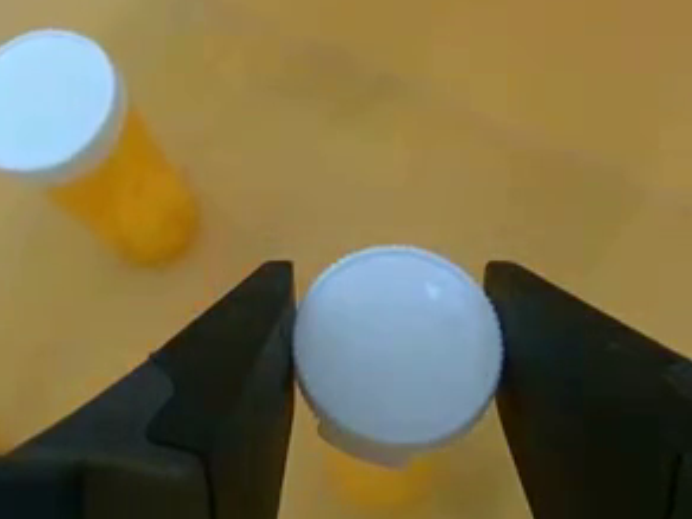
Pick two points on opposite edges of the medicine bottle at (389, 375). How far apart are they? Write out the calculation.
Physical size ≈ 2.4 cm
Edge pixels: (297, 375), (498, 375)
Size in the image = 498 - 297 = 201 px
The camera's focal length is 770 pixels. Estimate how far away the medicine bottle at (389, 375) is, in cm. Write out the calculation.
Distance = focal length × physical size / size in the image = 770 × 2.4 / 201 = 9.2 cm
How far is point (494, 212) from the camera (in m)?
0.17
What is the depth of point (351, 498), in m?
0.15
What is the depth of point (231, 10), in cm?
20.1
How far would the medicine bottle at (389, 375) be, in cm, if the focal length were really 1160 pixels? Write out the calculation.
Distance = focal length × physical size / size in the image = 1160 × 2.4 / 201 = 13.9 cm
